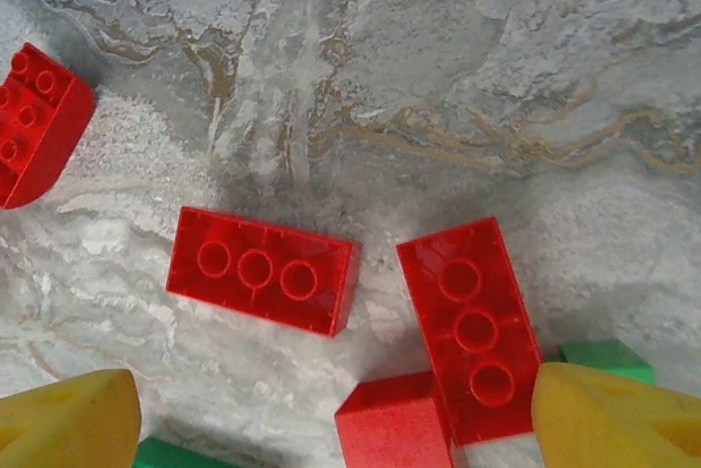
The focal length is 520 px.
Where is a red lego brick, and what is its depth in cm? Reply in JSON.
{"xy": [286, 276], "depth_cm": 17.3}
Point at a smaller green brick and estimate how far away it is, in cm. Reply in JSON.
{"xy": [609, 355], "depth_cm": 15.0}
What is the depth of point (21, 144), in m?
0.208
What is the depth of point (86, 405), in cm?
7.7
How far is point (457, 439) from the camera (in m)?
0.154
